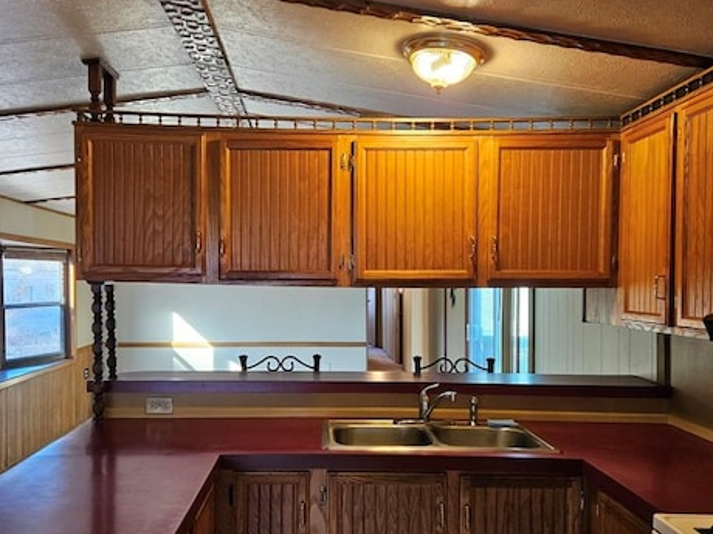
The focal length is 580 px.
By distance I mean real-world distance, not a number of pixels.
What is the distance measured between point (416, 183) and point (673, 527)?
4.87 ft

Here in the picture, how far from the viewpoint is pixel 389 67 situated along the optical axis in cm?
237

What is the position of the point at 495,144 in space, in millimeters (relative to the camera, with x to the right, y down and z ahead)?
(556, -489, 2397)

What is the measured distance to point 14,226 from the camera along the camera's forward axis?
4680mm

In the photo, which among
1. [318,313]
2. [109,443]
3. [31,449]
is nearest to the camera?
[109,443]

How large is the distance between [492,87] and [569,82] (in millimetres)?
308

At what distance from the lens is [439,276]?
2.39 m

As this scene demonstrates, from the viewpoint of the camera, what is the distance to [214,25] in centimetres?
213

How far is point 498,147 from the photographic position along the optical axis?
240cm

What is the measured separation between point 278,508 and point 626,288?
5.14 feet

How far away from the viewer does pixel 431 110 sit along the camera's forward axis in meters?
2.96

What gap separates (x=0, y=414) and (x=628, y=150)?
4541mm

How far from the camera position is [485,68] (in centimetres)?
228

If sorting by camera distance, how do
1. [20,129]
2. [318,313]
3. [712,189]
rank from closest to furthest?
[712,189] < [20,129] < [318,313]

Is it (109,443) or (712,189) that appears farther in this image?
(109,443)

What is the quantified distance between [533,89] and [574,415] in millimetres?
1420

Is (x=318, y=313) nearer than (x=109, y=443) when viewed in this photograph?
No

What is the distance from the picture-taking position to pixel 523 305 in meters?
4.42

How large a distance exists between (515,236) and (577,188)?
12.3 inches

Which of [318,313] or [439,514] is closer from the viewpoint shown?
[439,514]

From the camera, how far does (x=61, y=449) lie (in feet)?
6.87

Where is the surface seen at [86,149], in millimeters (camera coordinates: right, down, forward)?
(-1061, -460, 2278)

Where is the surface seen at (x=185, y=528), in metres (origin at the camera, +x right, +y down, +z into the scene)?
(-0.45, 0.69, 1.48)
